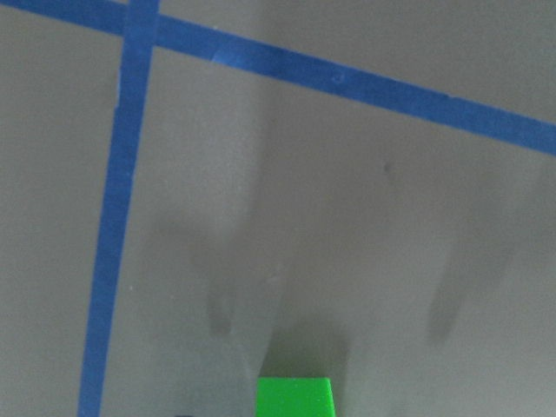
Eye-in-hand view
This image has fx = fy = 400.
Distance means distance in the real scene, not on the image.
| distance pixel (447, 113) to pixel (511, 257) | 6 centimetres |
| distance camera to pixel (390, 254) | 16 centimetres |
| pixel (447, 113) z distance from camera | 14 centimetres |
| distance pixel (318, 402) to pixel (390, 254) | 7 centimetres |
| pixel (207, 353) depth (from camera) | 17 centimetres |
| distance pixel (417, 276) to pixel (531, 388) | 8 centimetres |
| camera depth of pixel (417, 276) | 16 centimetres |
| camera-to-pixel (318, 402) distance | 16 centimetres |
